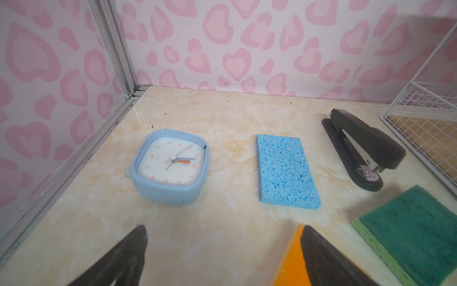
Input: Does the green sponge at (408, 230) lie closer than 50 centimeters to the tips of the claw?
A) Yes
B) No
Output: A
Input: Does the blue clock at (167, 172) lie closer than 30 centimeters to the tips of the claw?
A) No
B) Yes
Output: B
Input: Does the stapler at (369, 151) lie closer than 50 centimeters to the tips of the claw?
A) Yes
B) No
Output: A
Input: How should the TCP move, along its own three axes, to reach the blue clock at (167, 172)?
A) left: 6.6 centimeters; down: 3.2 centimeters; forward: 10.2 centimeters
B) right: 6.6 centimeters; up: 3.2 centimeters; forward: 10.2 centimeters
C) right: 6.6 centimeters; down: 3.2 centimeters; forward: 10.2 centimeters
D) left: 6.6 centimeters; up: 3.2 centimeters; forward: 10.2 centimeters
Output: A
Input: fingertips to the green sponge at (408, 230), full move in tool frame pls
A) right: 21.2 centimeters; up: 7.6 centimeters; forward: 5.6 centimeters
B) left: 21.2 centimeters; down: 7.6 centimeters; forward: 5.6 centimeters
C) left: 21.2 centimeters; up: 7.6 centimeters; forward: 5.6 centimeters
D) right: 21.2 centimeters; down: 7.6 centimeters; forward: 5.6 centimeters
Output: D
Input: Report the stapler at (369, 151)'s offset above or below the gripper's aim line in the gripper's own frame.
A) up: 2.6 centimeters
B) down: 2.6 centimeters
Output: B
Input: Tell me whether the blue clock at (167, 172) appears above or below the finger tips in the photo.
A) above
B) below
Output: A
